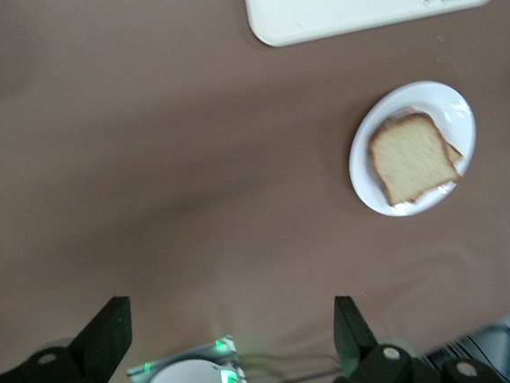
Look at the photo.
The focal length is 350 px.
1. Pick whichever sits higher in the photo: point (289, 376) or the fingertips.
The fingertips are higher in the photo.
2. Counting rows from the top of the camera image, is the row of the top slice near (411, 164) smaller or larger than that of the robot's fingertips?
The row number is smaller for the top slice near (411, 164).
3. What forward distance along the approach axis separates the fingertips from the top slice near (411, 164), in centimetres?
Something like 36.4 centimetres.
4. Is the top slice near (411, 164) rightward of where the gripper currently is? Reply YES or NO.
YES.
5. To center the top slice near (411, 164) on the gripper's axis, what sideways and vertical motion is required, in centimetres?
Shift 24.7 centimetres to the right and 4.4 centimetres up.
